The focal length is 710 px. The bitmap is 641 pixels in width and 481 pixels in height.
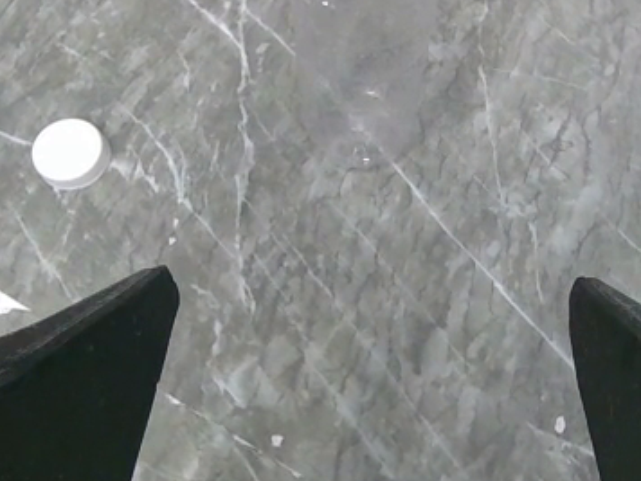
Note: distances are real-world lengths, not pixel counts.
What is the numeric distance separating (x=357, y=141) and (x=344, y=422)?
0.478ft

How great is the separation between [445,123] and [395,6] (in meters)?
0.147

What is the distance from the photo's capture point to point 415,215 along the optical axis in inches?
15.46

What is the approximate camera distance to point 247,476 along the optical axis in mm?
353

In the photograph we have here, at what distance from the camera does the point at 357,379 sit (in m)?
0.365

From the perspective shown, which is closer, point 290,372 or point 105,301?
point 105,301

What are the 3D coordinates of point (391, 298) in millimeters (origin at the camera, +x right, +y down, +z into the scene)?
(39, 31, 378)

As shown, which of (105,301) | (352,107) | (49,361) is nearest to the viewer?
(49,361)

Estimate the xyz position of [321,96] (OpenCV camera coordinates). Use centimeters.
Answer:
(0.1, -7.0, 34.2)

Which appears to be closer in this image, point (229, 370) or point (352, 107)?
point (352, 107)

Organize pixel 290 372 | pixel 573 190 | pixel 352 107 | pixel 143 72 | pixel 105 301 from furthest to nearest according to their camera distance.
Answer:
pixel 143 72
pixel 573 190
pixel 290 372
pixel 352 107
pixel 105 301

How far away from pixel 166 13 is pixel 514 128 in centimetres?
22.8

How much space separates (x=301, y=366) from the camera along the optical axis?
0.369m

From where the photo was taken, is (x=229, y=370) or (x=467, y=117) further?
(x=467, y=117)

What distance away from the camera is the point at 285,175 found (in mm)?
405

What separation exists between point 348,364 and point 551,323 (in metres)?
0.110

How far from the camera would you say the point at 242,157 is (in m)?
0.411

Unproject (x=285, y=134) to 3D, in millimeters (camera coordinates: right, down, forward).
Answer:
(-20, -62, 414)

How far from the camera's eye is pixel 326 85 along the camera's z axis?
32.8cm

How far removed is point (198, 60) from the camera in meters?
0.434

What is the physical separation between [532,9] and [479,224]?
0.505 feet

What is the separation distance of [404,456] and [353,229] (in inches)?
4.81

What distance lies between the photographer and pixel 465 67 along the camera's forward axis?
0.423 metres
